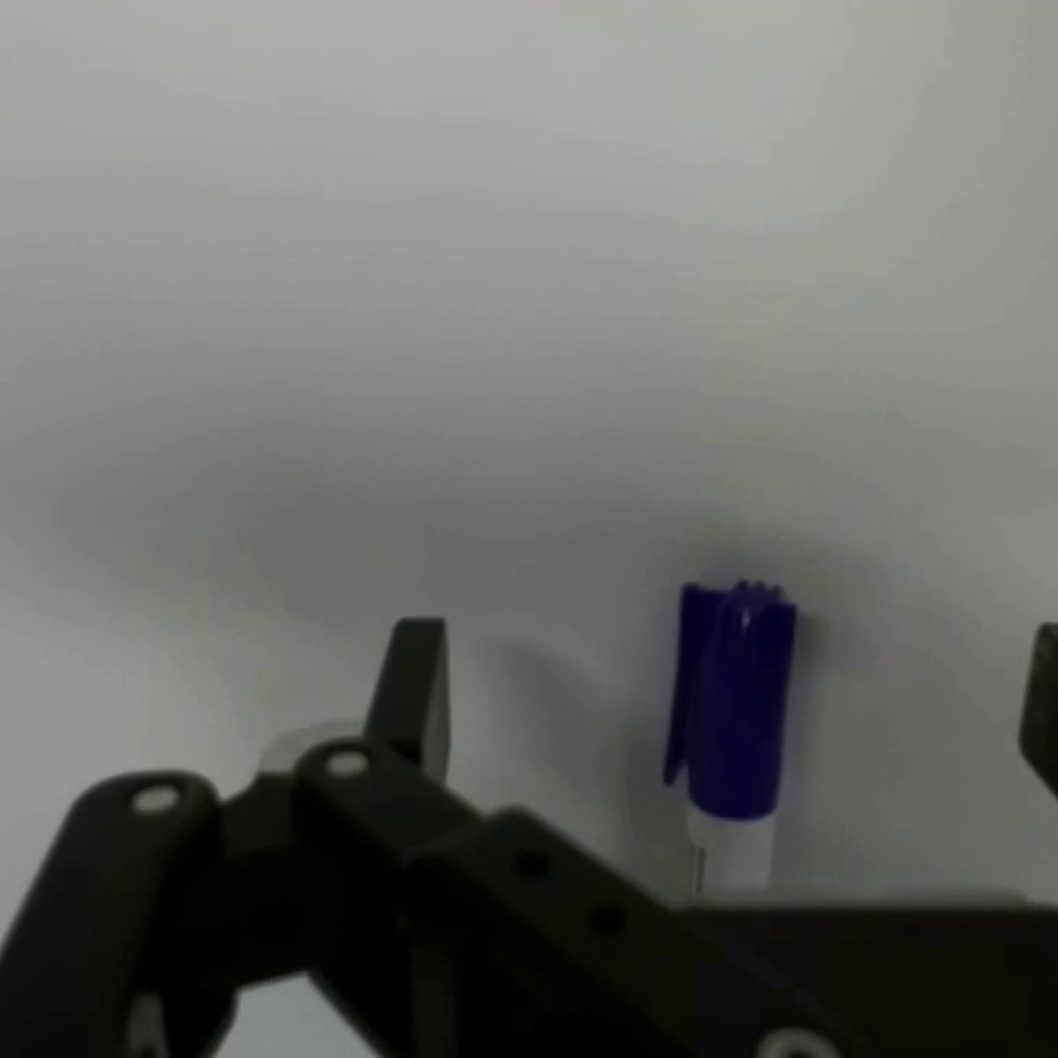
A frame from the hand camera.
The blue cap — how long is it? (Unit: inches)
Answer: 1.6 inches
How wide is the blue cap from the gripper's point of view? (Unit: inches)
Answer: 0.7 inches
